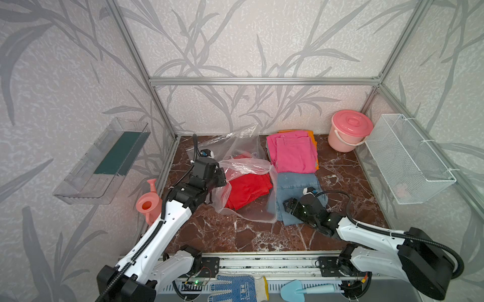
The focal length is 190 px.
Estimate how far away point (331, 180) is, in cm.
101.6
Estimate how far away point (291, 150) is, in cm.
103.2
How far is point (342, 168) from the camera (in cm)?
106.3
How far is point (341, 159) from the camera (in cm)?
111.4
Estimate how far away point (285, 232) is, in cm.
84.4
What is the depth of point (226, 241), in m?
0.818
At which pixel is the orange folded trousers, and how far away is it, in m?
(312, 139), 1.152 m
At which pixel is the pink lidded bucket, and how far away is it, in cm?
(342, 138), 102.3 cm
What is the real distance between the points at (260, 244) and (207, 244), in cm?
23.3
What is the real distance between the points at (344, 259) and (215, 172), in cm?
55.2
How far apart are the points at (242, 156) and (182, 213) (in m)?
0.479
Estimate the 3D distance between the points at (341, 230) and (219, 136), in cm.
89.1
